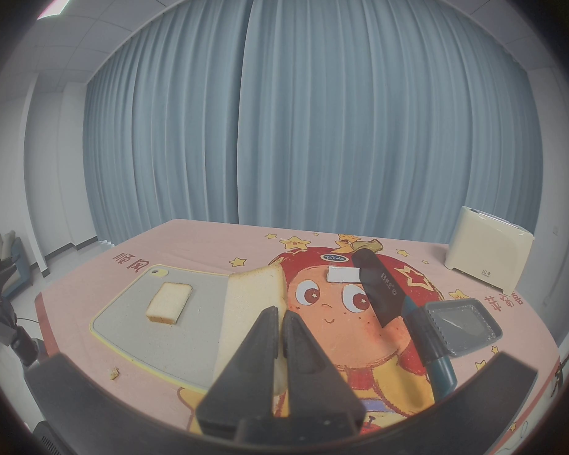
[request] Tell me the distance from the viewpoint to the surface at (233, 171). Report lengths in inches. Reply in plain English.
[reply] About 38.7 in.
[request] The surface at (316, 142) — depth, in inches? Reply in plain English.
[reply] Estimated at 33.3 in.
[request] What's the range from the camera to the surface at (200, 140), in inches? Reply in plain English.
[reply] About 37.3 in.
